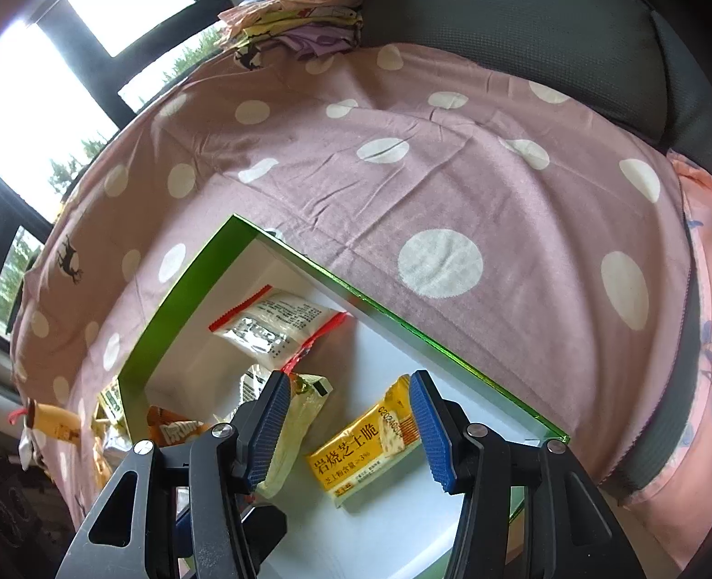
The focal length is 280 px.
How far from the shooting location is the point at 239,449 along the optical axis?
0.07 meters

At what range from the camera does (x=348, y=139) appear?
361 mm

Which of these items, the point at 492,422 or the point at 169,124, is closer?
the point at 492,422

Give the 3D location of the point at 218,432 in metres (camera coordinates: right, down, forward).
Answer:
(-0.042, 0.043, 0.070)

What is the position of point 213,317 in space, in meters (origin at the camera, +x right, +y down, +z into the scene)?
(-0.138, 0.026, 0.249)

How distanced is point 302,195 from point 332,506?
0.31 m

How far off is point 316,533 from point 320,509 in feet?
0.07

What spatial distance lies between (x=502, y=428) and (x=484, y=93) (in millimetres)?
464

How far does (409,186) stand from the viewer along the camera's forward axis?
0.27 meters

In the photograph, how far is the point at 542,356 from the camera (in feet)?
0.50

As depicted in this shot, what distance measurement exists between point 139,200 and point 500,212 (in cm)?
59.9

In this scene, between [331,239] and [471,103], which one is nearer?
[331,239]

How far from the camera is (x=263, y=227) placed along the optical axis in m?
0.31

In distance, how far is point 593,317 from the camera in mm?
149

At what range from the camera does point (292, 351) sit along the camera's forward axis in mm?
182

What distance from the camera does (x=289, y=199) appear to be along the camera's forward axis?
32.3 centimetres

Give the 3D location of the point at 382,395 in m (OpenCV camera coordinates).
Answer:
(0.018, 0.069, 0.174)

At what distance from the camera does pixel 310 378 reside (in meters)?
0.17

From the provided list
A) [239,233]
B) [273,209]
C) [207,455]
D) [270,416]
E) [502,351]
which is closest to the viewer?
[207,455]

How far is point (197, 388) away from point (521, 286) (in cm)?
30.0

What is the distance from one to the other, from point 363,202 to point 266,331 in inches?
6.40

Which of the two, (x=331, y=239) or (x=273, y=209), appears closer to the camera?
(x=331, y=239)

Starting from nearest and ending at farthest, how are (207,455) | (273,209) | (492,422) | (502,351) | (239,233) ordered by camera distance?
(207,455) < (492,422) < (502,351) < (239,233) < (273,209)
